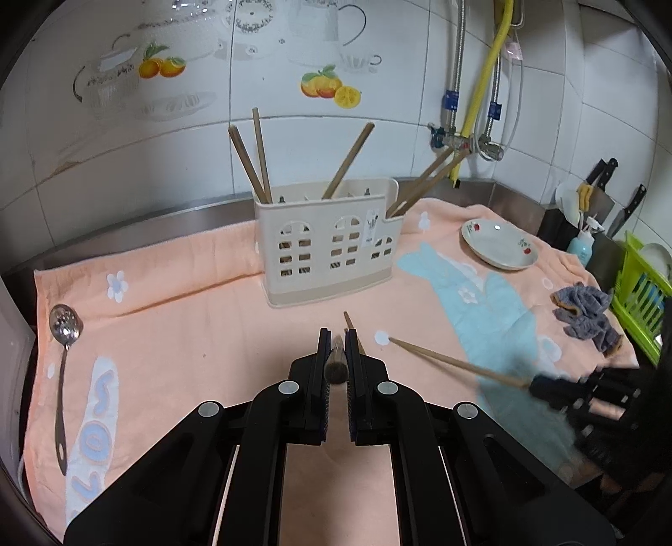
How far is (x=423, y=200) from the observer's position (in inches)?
18.92

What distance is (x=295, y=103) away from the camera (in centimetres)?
30.6

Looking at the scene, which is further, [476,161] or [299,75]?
[476,161]

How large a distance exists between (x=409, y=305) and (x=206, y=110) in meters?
0.383

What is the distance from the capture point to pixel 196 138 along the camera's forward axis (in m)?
0.271

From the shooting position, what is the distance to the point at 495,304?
360 mm

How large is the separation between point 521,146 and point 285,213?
2.077ft

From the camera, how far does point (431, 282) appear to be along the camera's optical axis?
0.397m

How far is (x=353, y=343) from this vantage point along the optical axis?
0.349 feet

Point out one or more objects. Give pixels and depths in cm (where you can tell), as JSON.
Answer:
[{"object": "cream utensil holder", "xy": [328, 243], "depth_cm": 30.0}, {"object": "white plate", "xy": [499, 246], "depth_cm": 49.7}, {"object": "grey rag", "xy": [588, 315]}, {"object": "chopstick", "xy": [334, 365], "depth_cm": 9.5}, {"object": "metal slotted spoon", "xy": [63, 365]}, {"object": "peach towel", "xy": [167, 318], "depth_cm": 28.9}]

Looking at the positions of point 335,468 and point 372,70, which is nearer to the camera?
point 335,468

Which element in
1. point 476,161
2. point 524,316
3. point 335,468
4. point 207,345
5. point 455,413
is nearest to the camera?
point 455,413

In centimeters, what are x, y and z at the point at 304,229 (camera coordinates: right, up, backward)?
(-3.7, 4.5, -27.7)

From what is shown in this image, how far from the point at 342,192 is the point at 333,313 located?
162mm

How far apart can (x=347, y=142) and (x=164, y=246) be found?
12.42 inches

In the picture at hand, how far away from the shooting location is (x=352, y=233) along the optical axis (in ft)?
1.004

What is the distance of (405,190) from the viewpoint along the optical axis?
457 mm

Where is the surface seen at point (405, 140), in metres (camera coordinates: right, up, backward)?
(0.124, 0.242, -0.422)
